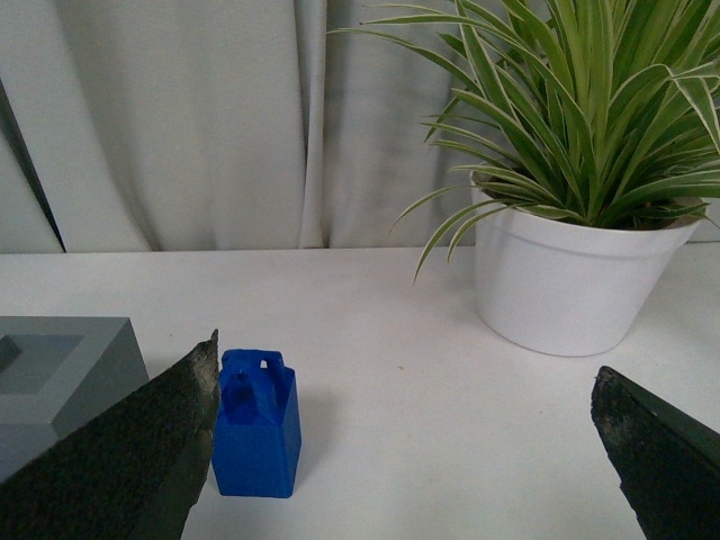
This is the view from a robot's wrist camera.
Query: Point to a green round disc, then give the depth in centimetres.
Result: Green round disc not found.
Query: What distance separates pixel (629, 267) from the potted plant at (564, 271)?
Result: 4.6 centimeters.
